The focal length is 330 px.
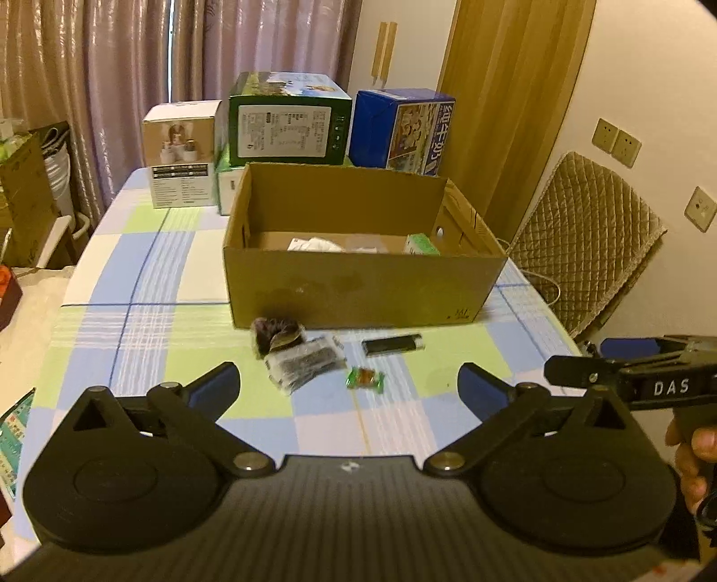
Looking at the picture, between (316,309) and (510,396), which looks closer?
(510,396)

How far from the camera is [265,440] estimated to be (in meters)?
0.306

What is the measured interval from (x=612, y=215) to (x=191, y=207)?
3.423 feet

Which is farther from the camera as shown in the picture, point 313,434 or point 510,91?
point 510,91

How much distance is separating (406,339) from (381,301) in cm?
6.6

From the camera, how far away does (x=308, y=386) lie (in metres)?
0.364

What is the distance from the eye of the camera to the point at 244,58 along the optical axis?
1.171 meters

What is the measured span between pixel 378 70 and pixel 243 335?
3.431ft

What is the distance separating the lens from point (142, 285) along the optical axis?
427 mm

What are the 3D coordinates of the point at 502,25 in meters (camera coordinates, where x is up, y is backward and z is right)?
(0.674, -0.604, 0.396)

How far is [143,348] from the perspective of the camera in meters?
0.355

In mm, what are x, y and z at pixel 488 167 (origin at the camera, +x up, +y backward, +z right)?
(361, -927, 428)

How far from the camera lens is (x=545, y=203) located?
0.932m

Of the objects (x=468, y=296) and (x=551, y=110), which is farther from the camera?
(x=551, y=110)

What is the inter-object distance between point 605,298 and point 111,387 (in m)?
1.075

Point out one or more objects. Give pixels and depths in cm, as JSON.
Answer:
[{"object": "open cardboard box", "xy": [358, 286], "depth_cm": 37.9}, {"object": "quilted chair", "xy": [587, 250], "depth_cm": 78.9}, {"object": "blue milk carton", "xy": [400, 130], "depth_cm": 58.3}, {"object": "checked tablecloth", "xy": [148, 323], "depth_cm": 38.5}, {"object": "black lighter", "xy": [392, 344], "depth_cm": 41.9}, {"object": "green wrapped candy", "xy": [365, 378], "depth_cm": 36.8}]

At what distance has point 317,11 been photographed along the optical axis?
3.651ft

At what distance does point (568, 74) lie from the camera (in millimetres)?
730
